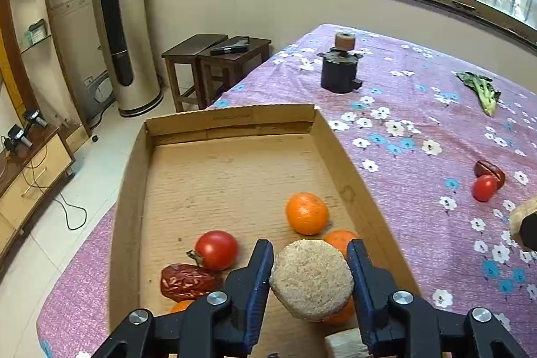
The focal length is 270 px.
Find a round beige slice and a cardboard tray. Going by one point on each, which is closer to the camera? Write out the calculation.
Round beige slice: at (311, 284), depth ≈ 9.3 cm
Cardboard tray: at (131, 197), depth ≈ 19.8 cm
Depths: 9.3 < 19.8
Closer to the camera: round beige slice
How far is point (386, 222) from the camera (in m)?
0.204
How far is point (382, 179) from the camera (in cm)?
28.8
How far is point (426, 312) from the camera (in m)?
0.069
